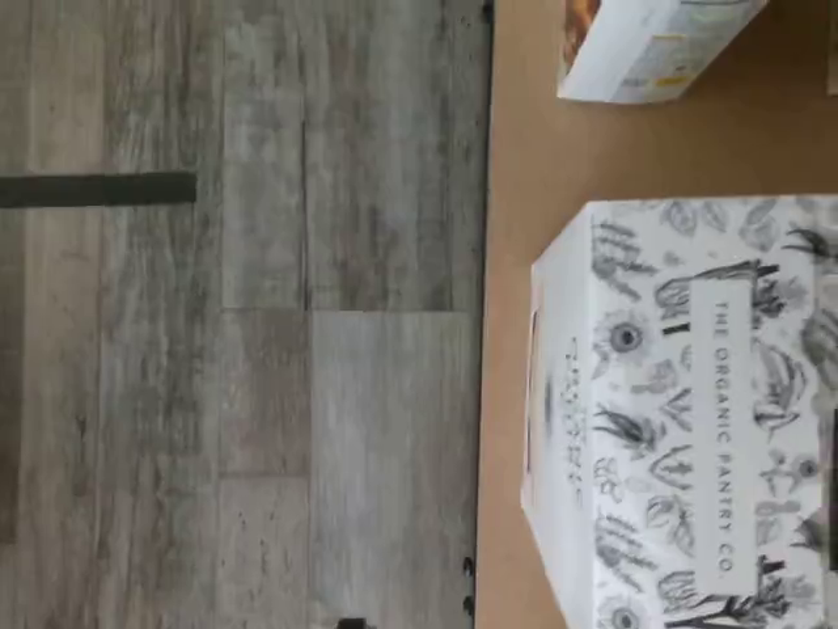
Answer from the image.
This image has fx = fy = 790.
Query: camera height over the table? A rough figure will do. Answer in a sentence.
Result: It's 384mm up.
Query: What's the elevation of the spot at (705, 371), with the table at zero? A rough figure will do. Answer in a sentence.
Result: Its height is 186mm.
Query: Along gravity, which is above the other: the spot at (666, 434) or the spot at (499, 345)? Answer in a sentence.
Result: It's the spot at (666, 434).
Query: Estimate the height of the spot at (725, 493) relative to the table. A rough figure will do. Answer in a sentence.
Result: It's 188mm up.
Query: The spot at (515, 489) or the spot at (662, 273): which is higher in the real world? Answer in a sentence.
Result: It's the spot at (662, 273).
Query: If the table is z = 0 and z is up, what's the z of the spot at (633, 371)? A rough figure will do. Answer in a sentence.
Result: Its height is 183mm.
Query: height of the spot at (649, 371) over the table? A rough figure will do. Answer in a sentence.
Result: Its height is 184mm.
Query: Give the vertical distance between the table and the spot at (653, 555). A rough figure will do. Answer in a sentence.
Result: It's 186mm up.
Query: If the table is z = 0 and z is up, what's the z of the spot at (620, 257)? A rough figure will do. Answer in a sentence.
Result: Its height is 181mm.
